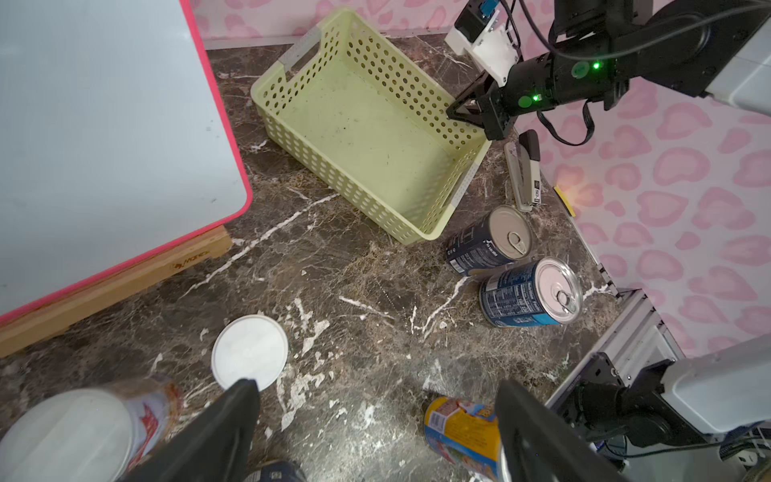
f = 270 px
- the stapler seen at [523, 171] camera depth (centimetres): 54.6
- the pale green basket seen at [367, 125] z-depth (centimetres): 46.8
